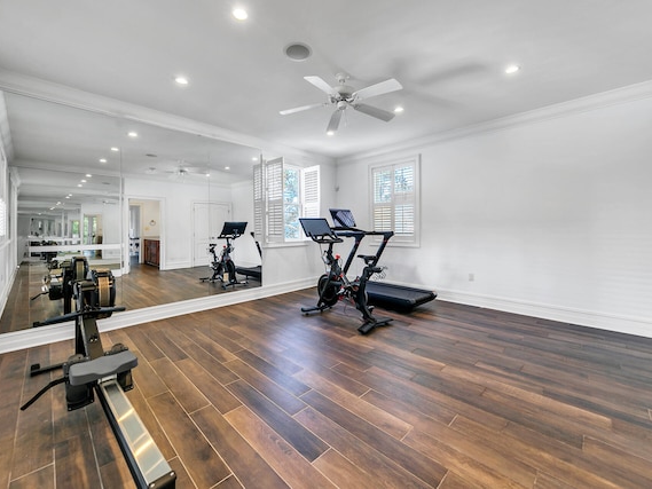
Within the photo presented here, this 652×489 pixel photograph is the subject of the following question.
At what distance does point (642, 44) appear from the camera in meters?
2.68

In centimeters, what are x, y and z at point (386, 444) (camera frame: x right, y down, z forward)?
(36, 119, 172)

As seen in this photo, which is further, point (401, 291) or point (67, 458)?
point (401, 291)

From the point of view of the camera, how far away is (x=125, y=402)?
143cm

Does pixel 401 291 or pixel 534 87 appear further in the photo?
pixel 401 291

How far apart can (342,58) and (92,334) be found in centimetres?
318

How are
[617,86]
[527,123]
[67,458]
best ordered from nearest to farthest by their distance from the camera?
1. [67,458]
2. [617,86]
3. [527,123]

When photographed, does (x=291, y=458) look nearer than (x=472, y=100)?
Yes

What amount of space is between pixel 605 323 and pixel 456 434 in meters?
3.28

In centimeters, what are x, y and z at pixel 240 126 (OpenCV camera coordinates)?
(-139, -189, 458)

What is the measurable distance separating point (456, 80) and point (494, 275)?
2.91 meters

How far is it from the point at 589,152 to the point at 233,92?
459 cm

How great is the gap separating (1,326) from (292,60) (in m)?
4.15

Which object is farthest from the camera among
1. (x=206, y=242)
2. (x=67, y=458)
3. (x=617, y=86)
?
(x=206, y=242)

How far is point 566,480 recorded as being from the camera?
148 cm

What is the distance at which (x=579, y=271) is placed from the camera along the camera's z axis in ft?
12.6

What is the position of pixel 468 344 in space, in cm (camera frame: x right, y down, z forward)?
(157, 110, 320)

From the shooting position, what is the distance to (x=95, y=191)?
12.6 feet

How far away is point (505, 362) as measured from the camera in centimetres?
277

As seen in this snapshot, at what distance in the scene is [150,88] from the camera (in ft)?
10.9

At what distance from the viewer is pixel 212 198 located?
16.3 ft

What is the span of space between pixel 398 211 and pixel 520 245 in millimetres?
2124

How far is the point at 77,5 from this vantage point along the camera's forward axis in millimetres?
2098
